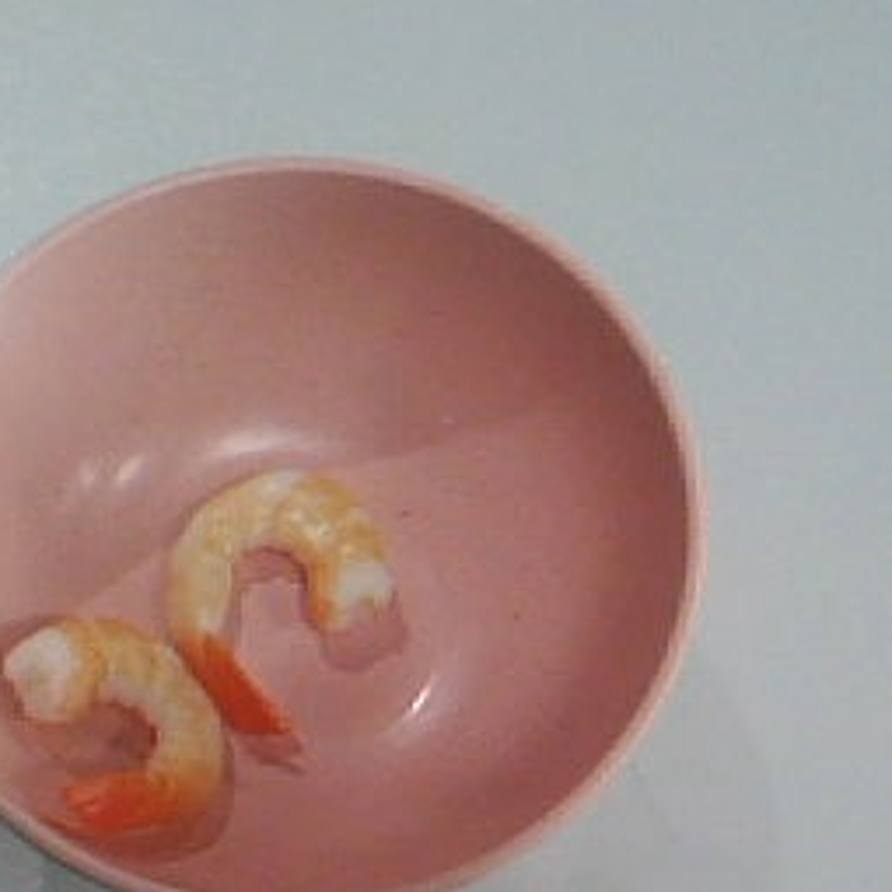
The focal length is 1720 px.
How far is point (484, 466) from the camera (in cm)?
32.6
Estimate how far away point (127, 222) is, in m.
0.306
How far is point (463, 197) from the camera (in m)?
0.303
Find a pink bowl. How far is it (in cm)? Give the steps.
Pixel: (355, 323)
Edge pixels: (10, 820), (569, 261)
Span in the image = √((569 - 10)² + (820 - 261)²) = 791 px
True span ≈ 13.6 cm
Distance = focal length × true span / span in the image = 1720 × 13.6 / 791 = 29.6 cm
